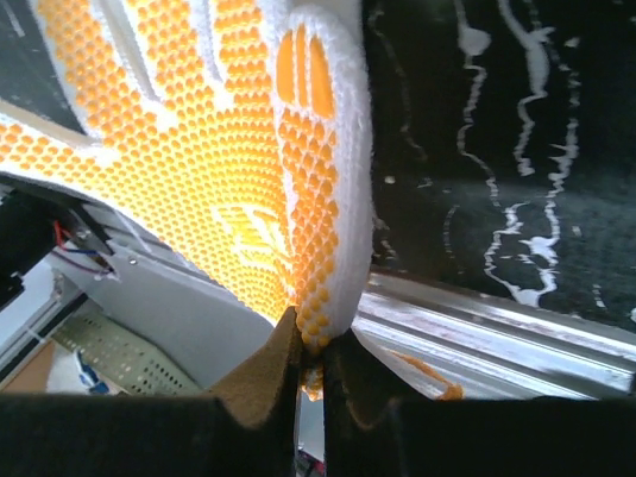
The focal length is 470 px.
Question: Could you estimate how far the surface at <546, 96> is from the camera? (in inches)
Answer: Roughly 4.4 inches from the viewpoint.

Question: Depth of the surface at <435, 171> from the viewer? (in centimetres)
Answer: It's 14.8 centimetres away.

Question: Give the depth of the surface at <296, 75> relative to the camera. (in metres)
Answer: Roughly 0.084 metres from the viewpoint.

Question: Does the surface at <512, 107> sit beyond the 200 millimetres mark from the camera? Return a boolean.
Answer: false

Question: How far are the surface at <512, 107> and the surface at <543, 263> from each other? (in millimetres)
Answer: 58 millimetres

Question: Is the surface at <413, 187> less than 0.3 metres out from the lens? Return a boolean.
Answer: true

